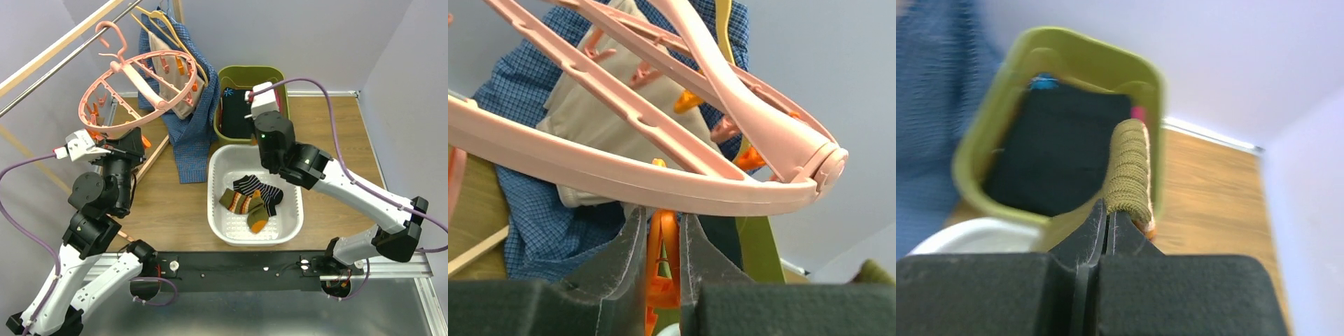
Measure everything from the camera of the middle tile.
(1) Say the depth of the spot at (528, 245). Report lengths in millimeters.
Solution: Roughly 510 mm from the viewpoint.
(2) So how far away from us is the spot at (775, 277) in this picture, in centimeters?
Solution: I'd estimate 67.4 cm.
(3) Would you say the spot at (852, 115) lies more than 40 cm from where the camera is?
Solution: yes
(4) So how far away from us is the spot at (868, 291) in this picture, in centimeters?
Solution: 3.3 cm from the camera.
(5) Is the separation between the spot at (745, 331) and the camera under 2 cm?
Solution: no
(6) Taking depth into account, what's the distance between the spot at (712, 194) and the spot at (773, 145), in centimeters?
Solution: roughly 5.2 cm
